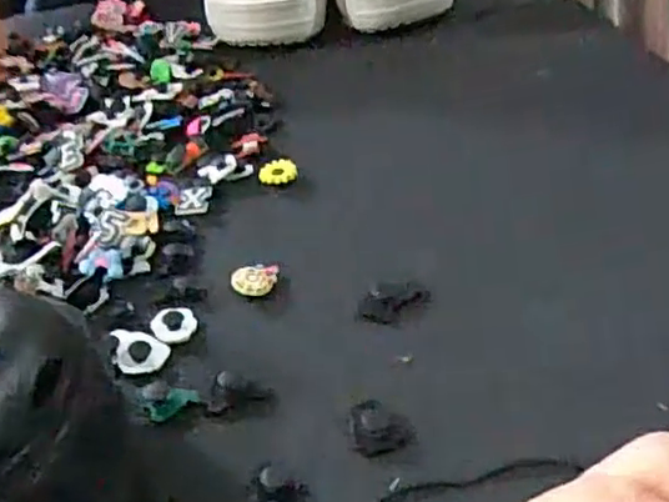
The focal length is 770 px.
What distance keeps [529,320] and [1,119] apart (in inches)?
16.85

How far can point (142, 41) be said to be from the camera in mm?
700

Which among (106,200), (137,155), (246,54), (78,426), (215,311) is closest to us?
(78,426)

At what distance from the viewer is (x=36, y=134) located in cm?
58.6

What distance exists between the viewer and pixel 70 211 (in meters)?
0.469

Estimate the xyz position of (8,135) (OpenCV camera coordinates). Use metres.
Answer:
(-0.249, -0.088, 0.582)

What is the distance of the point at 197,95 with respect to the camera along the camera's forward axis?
598 mm

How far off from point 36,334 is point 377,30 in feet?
1.588

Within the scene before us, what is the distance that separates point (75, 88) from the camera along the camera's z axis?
0.621 meters

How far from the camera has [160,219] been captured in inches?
18.81

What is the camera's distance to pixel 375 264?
17.36 inches

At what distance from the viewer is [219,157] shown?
1.735 feet

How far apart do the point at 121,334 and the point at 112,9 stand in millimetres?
501

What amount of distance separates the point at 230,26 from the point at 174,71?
0.072 m

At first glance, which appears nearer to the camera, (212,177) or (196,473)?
(196,473)

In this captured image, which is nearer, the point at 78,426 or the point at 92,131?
the point at 78,426

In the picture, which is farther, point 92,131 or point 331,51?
point 331,51

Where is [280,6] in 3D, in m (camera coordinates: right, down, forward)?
(-0.047, -0.209, 0.661)

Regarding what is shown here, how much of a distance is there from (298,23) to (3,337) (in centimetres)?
44.7

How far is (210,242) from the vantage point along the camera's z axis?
46.5cm

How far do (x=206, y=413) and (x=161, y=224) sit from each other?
0.511 ft

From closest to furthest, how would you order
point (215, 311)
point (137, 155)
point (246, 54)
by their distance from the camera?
point (215, 311)
point (137, 155)
point (246, 54)

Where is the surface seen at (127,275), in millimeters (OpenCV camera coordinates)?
(-119, 14, 444)
